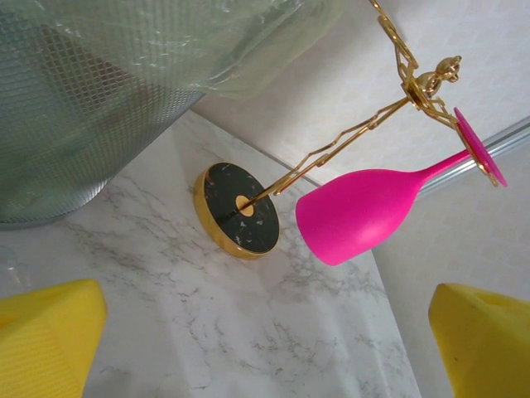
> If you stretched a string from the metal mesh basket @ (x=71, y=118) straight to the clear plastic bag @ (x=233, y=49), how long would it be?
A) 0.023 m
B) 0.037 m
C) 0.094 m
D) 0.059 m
C)
